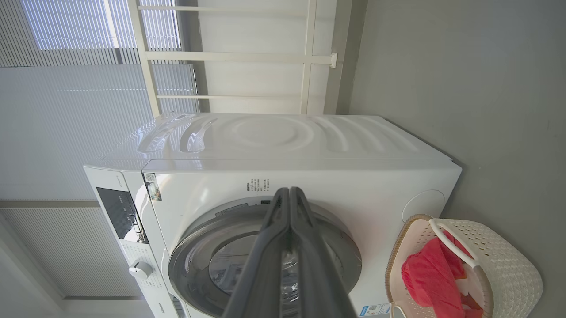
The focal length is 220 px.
In this image, which is closer: the basket near (508, 265) or the washing machine near (336, 186)? Answer in a sentence.
Checking the basket near (508, 265) against the washing machine near (336, 186), the one with less depth is the basket.
How far into the scene is the point at (108, 270), counting from the camera, in metres? Answer in a sentence.
The distance between the lens and the point at (108, 270) is 1.642 m.
Which is the more distant of the point at (381, 93) and the point at (322, 150)? Answer in a sentence.
Depth comparison of the point at (381, 93) and the point at (322, 150): the farther is the point at (381, 93).
Which has the larger depth value, the point at (63, 274) or the point at (219, 86)? Answer in a sentence.
When the point at (63, 274) and the point at (219, 86) are compared by camera distance, the farther is the point at (63, 274).
Distance of the point at (357, 137) from camera < 1.1 m? Answer yes or no.
Yes.
what is distance of the point at (437, 289) to the camera
[metres] Answer in a sentence.
The point at (437, 289) is at a depth of 0.361 m.
Distance from the basket near (508, 265) to the washing machine near (336, 186), in metres? Answer in a sentence.
The basket near (508, 265) lies at a distance from the washing machine near (336, 186) of about 0.279 m.
Can you measure the point at (108, 270) to the point at (219, 86), in metres? Answer in a sentence.
Between the point at (108, 270) and the point at (219, 86), the distance is 1.707 m.
